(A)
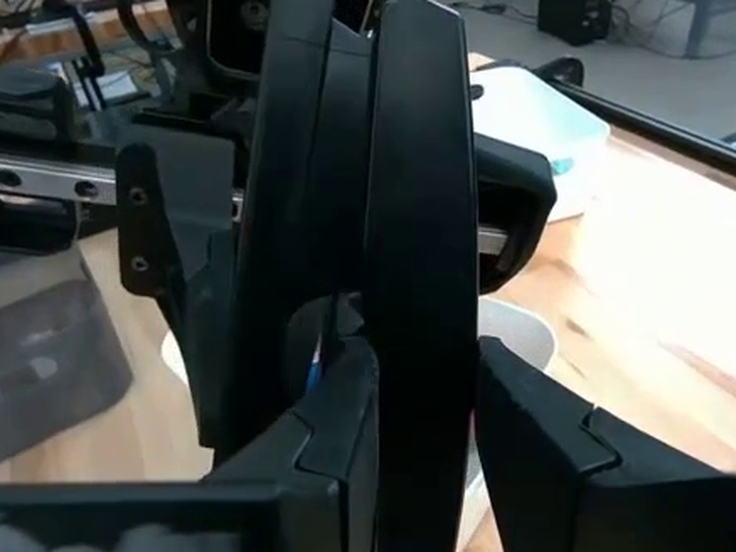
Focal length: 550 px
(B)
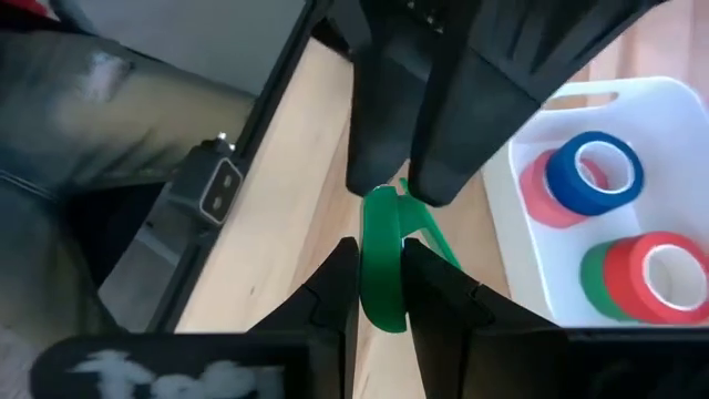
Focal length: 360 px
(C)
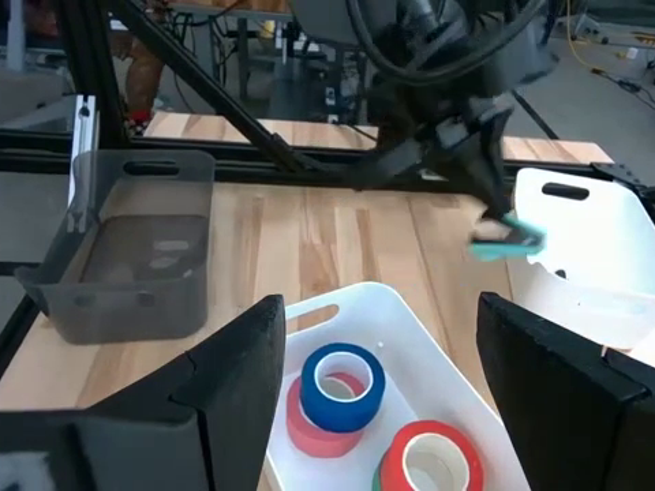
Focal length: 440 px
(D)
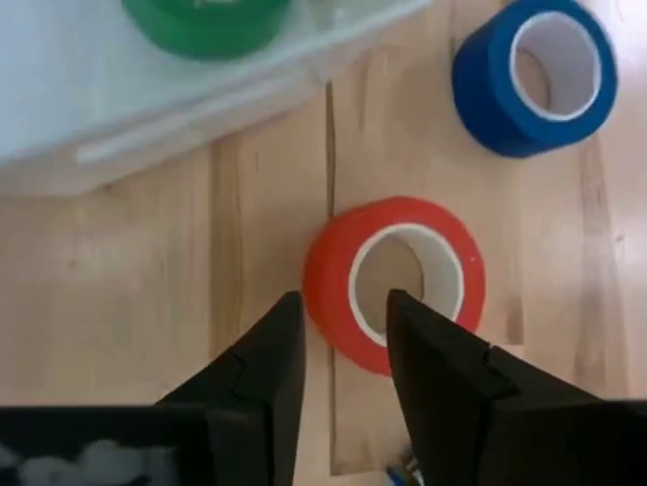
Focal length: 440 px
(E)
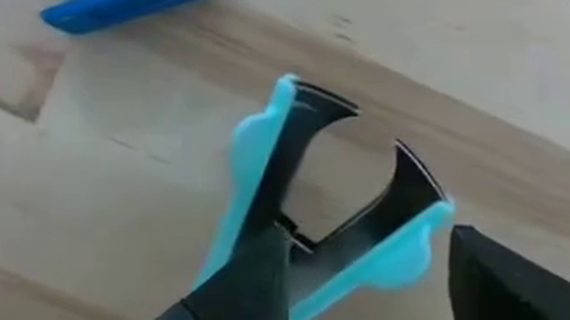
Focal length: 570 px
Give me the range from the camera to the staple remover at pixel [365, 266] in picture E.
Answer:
10.0 centimeters
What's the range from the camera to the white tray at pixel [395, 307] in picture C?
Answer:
34.7 centimeters
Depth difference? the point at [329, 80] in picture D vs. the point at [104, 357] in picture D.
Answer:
2.5 centimeters
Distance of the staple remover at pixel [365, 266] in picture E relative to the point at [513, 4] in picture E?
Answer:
6.7 centimeters
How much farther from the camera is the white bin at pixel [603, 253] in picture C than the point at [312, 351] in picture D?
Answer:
34.6 centimeters
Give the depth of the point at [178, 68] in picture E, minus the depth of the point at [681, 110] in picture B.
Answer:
-13.2 centimeters
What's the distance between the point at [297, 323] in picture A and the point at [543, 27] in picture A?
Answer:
402.3 centimeters
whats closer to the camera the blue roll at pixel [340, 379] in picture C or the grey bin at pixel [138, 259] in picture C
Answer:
The blue roll
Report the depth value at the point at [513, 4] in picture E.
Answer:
12.0 centimeters
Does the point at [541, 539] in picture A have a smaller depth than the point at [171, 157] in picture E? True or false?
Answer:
True
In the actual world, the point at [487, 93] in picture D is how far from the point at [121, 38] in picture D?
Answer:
13.4 centimeters
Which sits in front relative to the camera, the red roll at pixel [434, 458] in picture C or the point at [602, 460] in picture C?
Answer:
The point at [602, 460] in picture C
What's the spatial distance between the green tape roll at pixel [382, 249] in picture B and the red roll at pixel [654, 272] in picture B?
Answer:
25.0 centimeters
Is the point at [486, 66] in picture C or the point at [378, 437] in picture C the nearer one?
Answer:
The point at [486, 66] in picture C
